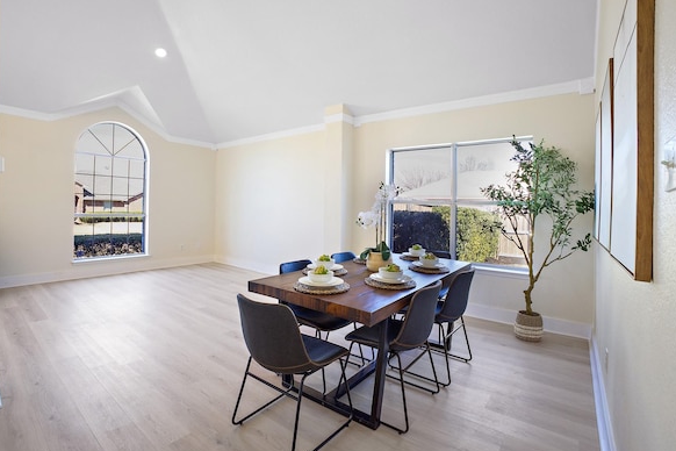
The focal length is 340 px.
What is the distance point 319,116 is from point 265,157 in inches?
64.1

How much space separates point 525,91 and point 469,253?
6.51 ft

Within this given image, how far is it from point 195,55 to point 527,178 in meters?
4.80

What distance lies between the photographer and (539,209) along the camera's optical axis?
345cm

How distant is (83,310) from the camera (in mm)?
4015

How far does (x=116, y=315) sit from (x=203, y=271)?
2.59m

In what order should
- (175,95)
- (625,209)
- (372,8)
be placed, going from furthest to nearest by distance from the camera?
1. (175,95)
2. (372,8)
3. (625,209)

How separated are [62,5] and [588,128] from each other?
6.04m

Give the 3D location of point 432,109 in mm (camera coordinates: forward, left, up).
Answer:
(4500, -1246, 1529)

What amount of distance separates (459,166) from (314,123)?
2.54 metres

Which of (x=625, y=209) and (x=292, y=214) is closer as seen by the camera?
(x=625, y=209)

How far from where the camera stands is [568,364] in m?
2.96

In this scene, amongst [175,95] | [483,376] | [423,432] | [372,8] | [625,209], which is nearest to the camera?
[625,209]

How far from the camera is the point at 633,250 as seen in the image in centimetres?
113

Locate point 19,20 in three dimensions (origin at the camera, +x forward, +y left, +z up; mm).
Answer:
(3897, 3776, 2427)

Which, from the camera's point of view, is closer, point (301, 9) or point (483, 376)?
point (483, 376)

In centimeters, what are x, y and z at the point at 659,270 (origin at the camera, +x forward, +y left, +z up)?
(96, -88, -12)

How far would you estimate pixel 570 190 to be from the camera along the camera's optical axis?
359cm

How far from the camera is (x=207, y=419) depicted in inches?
82.3

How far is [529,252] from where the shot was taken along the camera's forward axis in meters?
3.74

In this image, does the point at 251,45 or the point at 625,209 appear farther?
the point at 251,45

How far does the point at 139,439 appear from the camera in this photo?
1.89 metres

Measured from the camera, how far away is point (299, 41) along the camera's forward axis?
4.18m
